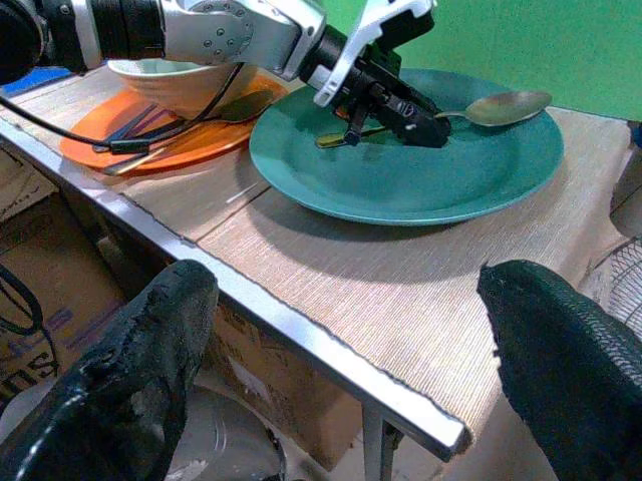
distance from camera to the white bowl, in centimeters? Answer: That's 35.8 centimeters.
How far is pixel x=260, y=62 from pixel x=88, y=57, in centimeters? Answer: It's about 11.5 centimeters.
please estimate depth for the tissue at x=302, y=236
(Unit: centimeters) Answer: I can't see the tissue here.
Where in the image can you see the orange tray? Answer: x=181, y=139
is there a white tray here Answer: No
